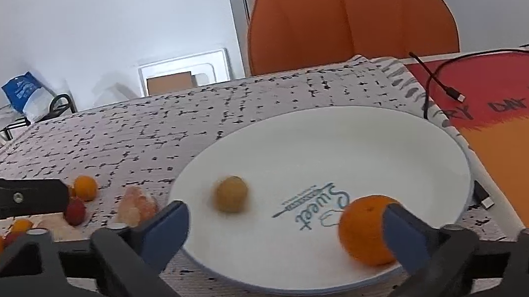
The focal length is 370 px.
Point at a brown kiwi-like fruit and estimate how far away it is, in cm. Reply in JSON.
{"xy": [230, 195], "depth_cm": 26.0}
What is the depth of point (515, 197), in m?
0.237
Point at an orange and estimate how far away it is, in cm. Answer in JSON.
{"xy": [362, 217], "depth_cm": 19.3}
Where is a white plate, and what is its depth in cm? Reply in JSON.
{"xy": [304, 164], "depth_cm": 30.9}
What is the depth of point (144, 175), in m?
0.349
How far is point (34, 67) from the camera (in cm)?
176.6
